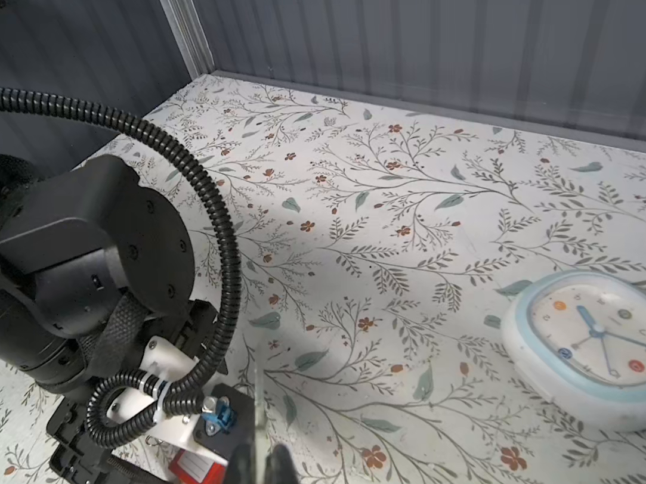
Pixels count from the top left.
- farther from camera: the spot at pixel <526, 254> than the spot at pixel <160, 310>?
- yes
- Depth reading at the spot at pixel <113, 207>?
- 15.5 cm
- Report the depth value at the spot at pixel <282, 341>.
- 38.0 cm
